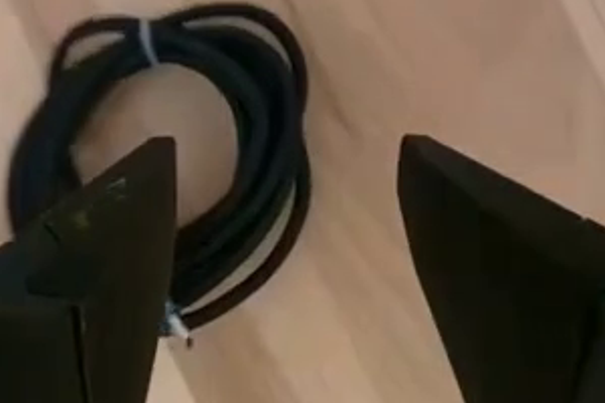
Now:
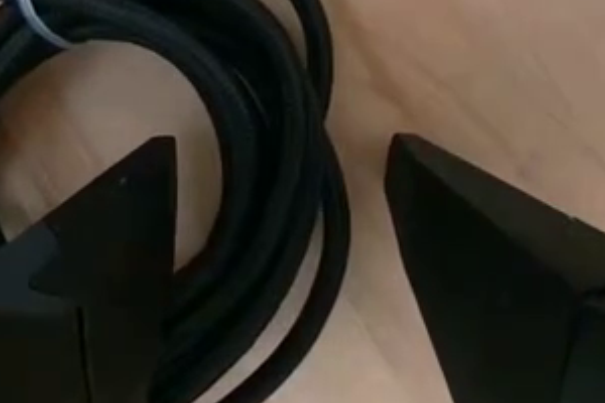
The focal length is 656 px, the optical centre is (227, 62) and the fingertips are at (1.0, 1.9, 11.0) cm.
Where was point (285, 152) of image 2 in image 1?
[275, 140]
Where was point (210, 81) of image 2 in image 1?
[233, 95]
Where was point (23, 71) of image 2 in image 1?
[113, 83]
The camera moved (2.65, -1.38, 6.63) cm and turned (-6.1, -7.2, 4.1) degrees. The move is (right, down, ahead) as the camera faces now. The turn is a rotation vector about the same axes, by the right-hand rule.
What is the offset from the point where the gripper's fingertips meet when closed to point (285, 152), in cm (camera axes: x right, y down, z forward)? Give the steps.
Match in image 1: (275, 140)
Lens distortion: small
With the camera's turn undone = (275, 140) rotated by (6.1, 7.2, -4.1) degrees = (362, 64)
Shift in y = 64 - 152 = -88 px
Pixels from centre = 64 - 62 = 2 px
Depth = (focal length · move down - pixels from centre · move ahead) / shift = (656 · (-1.38) - 2 · 6.63) / (-88) = (-905.28 - 13.26) / (-88) = -918.54 / (-88) = 10.4 cm
Right of the camera = (x - centre x) · depth / focal length = (285 - 227) · 10.4 / 656 = 0.9 cm
Down from the camera = (y - centre y) · depth / focal length = (152 - 62) · 10.4 / 656 = 1.4 cm
From the fingertips = (right, down, depth) - fingertips = (0.9, 1.4, 10.4) - (1.0, 1.9, 11.0) = (-0.1, -0.5, -0.6) cm
Between the fingers? yes
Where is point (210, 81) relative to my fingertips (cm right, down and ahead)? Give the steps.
Match in image 1: (233, 95)
Lens distortion: small
With the camera's turn undone = (233, 95) rotated by (6.1, 7.2, -4.1) degrees = (316, 22)
Shift in x = 316 - 210 = 106 px
Pixels from centre = 316 - 227 = 89 px
Depth = (focal length · move right - pixels from centre · move ahead) / shift = (656 · 2.65 - 89 · 6.63) / 106 = (1738.4 - 590.07) / 106 = 1148.33 / 106 = 10.8 cm
Right of the camera = (x - centre x) · depth / focal length = (210 - 227) · 10.8 / 656 = -0.3 cm
Down from the camera = (y - centre y) · depth / focal length = (81 - 62) · 10.8 / 656 = 0.3 cm
From the fingertips = (right, down, depth) - fingertips = (-0.3, 0.3, 10.8) - (1.0, 1.9, 11.0) = (-1.3, -1.6, -0.2) cm
Between the fingers? maybe
